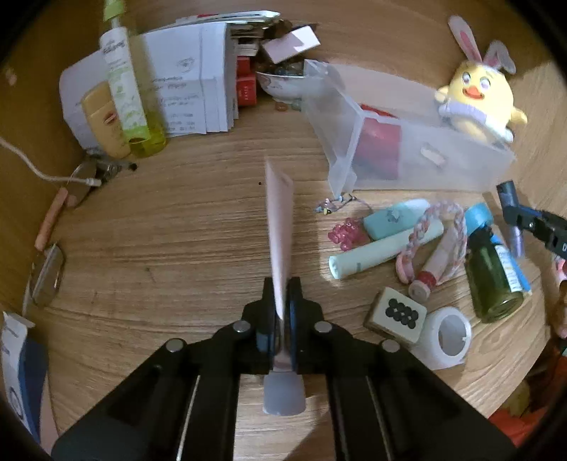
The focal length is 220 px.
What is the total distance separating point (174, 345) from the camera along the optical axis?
6.4cm

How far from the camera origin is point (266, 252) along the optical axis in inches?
5.77

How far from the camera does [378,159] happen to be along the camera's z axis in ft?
0.49

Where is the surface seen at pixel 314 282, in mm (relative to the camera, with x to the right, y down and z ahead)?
(20, 33, 135)

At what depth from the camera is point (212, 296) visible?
0.13 m

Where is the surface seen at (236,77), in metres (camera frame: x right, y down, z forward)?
(-0.057, -0.184, 0.214)

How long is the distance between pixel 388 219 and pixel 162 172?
0.21 metres

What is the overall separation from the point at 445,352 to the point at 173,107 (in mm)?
336

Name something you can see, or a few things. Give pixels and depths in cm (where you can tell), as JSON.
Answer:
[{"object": "spray bottle", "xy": [124, 92], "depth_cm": 14.0}, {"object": "braided band", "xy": [450, 227]}, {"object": "flat pink tube", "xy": [278, 227]}, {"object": "bin", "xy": [340, 141], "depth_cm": 15.2}, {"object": "green glass bottle", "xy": [496, 283]}, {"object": "mahjong tile", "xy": [396, 315], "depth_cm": 10.6}]

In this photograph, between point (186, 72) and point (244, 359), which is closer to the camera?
point (244, 359)

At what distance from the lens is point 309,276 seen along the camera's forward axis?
0.450 feet

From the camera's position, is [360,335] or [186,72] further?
[186,72]

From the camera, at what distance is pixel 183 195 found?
174 millimetres

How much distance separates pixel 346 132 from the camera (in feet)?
0.45

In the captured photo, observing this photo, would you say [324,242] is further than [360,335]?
Yes

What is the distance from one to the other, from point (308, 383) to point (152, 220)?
0.16m

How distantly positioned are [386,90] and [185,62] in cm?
25.5

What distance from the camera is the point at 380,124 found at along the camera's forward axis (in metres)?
0.12
